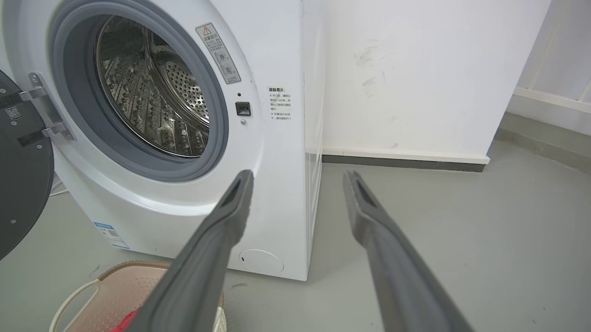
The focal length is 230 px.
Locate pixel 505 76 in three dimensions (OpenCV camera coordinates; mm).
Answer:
(729, -299, 749)

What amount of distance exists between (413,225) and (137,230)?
2.727ft

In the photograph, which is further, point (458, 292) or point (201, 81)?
point (458, 292)

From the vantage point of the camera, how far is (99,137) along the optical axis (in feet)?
1.512

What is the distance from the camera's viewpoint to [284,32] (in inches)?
10.68

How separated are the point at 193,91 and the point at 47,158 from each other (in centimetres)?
45.7

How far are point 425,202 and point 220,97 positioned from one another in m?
0.805

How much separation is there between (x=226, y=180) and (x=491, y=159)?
118.7 centimetres

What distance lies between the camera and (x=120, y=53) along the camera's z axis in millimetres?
612

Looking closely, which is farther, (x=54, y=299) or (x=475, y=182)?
(x=475, y=182)

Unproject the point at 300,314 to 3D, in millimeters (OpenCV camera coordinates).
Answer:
(17, 368, 544)

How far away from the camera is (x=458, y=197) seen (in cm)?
83.6

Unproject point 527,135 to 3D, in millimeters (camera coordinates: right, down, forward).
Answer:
(1186, -139, 1094)

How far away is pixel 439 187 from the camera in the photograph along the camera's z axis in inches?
35.01

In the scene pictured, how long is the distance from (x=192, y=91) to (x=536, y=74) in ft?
5.194

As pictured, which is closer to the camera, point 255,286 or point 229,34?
point 229,34

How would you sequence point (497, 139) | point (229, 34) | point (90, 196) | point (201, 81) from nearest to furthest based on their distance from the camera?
point (229, 34) → point (201, 81) → point (90, 196) → point (497, 139)

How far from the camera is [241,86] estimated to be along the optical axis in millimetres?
339

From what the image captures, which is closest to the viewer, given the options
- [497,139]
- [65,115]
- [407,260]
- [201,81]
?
[407,260]

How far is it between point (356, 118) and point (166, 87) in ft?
2.397

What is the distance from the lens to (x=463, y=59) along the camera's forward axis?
0.747m

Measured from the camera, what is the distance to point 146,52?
2.371 feet

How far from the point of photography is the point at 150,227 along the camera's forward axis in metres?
0.575
